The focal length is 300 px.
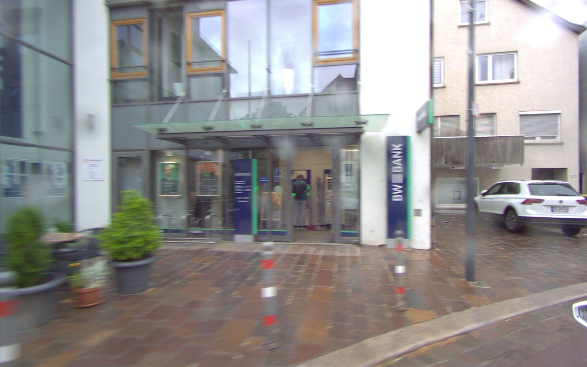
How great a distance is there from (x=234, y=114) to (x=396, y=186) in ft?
14.0

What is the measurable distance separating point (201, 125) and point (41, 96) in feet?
18.3

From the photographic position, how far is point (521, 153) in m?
12.4

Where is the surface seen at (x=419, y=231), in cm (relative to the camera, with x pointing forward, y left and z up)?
(683, -281, -99)

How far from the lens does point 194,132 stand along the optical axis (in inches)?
252

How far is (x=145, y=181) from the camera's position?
7921 millimetres

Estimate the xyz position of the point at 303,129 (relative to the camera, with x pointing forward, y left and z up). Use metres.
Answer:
(6.01, -0.16, 1.07)

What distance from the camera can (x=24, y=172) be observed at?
707cm

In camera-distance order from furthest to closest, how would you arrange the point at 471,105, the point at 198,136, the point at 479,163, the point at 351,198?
the point at 479,163 > the point at 198,136 > the point at 351,198 > the point at 471,105

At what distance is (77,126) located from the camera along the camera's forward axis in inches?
323

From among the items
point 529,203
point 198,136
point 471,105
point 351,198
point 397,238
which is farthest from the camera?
point 529,203

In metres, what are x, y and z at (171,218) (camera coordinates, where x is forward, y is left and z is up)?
(8.07, 3.32, -0.85)

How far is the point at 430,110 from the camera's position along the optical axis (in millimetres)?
5929

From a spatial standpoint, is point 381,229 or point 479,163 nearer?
point 381,229

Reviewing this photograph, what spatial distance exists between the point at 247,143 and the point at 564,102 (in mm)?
15143

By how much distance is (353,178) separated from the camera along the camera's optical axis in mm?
7207

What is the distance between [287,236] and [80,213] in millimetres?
5741

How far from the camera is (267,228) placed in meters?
7.32

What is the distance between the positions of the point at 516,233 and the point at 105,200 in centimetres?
1157

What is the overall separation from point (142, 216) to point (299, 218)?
6.10m

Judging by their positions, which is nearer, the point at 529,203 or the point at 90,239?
the point at 90,239

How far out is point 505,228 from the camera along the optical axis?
957cm
